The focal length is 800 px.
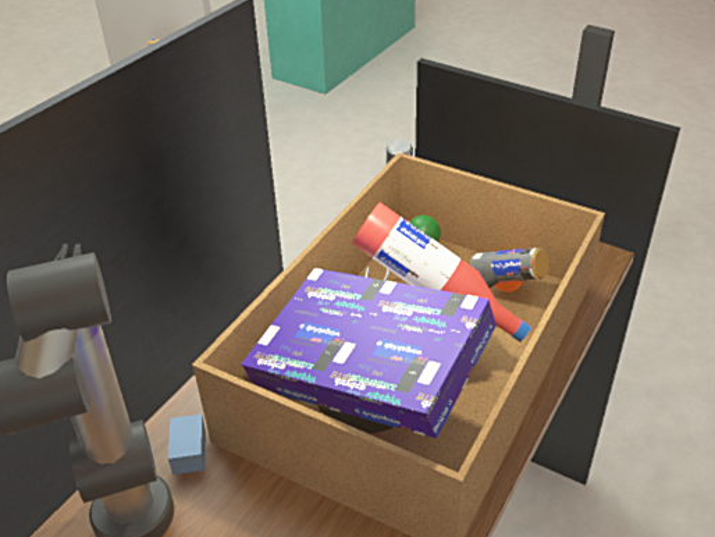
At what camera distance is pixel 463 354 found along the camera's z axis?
101.0cm

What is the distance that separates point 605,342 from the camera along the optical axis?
1832 mm

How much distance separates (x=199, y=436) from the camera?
46.62 inches

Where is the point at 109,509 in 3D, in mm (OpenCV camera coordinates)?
(-317, 309, 1071)

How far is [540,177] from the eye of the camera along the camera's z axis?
5.452 feet

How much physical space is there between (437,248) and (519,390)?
9.60 inches

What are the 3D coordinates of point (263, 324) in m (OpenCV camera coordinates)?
(-0.141, 0.085, 1.231)

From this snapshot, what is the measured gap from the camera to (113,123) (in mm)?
1475

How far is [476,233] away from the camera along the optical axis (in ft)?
4.936

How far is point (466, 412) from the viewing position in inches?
48.84

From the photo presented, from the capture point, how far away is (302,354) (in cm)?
108.7

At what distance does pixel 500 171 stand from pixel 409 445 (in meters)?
0.736

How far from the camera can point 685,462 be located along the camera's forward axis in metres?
2.216

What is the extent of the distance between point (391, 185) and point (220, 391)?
556 millimetres

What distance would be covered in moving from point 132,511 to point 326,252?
493 mm

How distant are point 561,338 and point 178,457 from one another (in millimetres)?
636

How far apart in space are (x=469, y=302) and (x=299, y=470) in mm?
338

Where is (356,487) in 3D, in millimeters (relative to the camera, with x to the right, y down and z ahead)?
(0, 293, 1086)
